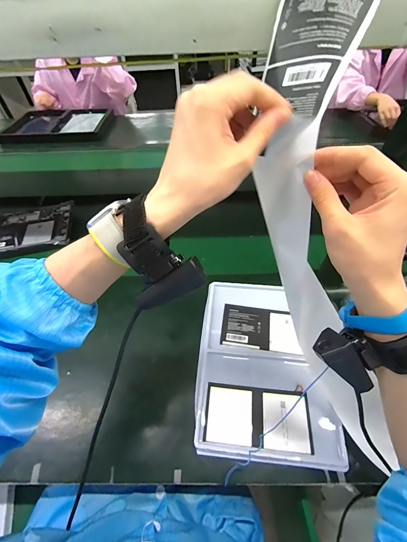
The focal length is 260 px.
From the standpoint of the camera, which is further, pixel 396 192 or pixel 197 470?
pixel 197 470

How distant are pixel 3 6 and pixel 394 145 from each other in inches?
19.02

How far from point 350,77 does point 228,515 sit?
1580mm

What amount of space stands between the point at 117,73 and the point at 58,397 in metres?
1.370

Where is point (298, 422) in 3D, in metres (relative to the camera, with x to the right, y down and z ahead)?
(0.158, 0.254, 0.419)

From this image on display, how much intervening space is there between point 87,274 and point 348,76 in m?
1.477

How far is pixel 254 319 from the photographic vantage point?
53.4cm

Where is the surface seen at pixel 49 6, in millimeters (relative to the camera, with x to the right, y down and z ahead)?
(-157, -271, 269)

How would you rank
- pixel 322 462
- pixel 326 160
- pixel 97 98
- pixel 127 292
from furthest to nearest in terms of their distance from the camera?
pixel 97 98, pixel 127 292, pixel 322 462, pixel 326 160

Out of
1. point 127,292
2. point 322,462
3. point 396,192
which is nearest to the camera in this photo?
point 396,192

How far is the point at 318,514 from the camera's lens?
0.643 metres

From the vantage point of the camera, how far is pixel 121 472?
40.0 cm

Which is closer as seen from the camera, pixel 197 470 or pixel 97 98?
pixel 197 470

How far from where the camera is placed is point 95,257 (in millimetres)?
220

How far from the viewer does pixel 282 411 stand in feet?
1.417

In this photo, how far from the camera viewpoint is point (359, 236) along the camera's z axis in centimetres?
20.5

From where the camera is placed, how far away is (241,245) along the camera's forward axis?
688 millimetres

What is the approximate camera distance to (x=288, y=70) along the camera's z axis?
238mm

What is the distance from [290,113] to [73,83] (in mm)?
1540

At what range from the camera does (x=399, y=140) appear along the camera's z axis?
0.343 meters

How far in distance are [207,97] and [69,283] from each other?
0.186 meters

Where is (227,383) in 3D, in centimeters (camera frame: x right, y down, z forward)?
(4.4, 20.5, 45.9)

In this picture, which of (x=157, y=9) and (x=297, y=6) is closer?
(x=297, y=6)
